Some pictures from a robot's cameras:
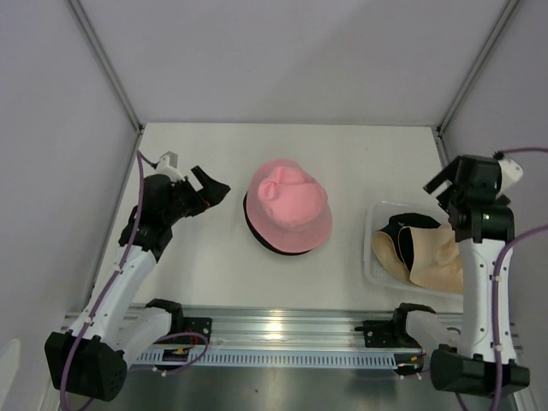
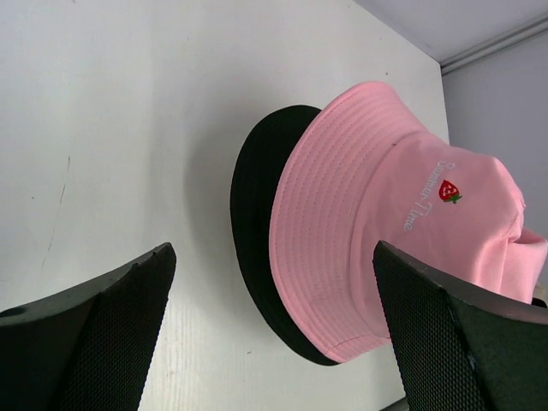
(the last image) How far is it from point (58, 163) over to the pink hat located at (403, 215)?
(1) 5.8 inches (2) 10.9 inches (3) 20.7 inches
(2) 10.9 inches
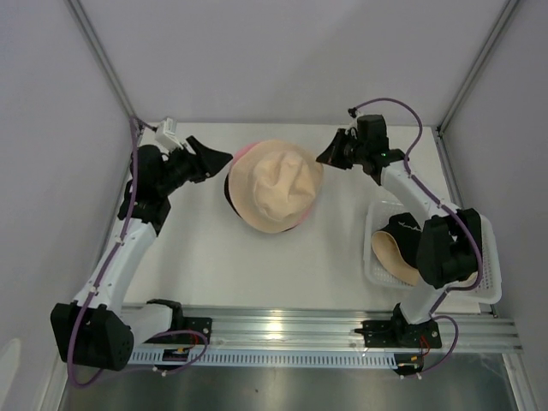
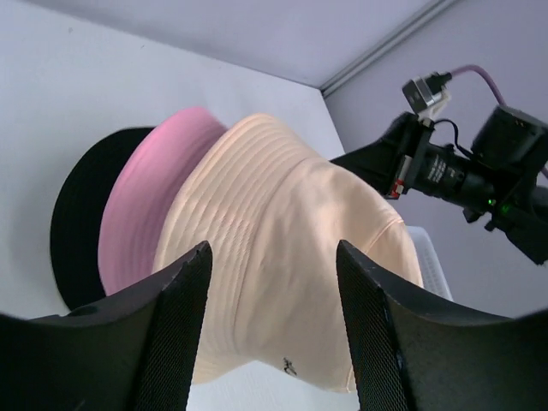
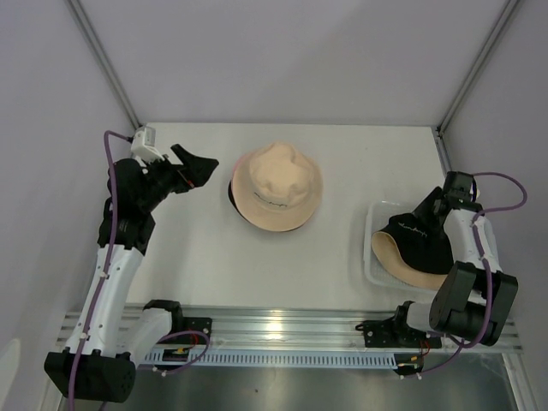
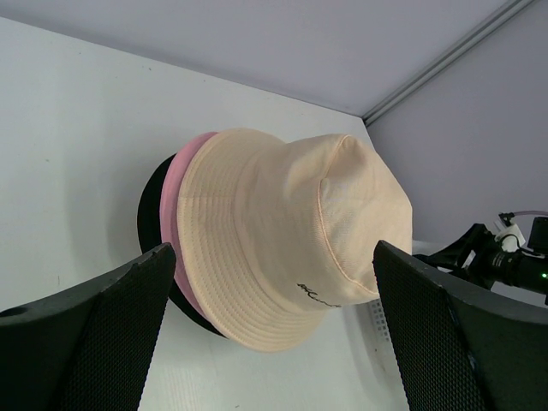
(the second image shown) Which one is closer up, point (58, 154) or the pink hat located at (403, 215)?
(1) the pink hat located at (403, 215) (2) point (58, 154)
(1) the pink hat located at (403, 215)
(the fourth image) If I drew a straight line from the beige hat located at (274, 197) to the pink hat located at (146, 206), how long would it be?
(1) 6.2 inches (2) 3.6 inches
(2) 3.6 inches
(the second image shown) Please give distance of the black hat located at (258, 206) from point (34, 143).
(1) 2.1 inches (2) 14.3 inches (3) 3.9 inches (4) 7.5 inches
(4) 7.5 inches
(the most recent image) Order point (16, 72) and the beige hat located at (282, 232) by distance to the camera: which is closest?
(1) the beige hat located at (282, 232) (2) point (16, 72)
(1) the beige hat located at (282, 232)
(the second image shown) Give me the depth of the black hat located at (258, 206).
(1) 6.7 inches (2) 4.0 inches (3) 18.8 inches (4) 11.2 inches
(4) 11.2 inches
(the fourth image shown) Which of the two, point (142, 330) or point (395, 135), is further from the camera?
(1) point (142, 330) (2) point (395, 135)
(2) point (395, 135)
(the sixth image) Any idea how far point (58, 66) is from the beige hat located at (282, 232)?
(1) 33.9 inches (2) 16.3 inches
(2) 16.3 inches
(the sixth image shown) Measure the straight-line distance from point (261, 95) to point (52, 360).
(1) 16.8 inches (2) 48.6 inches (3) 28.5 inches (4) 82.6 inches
(3) 28.5 inches
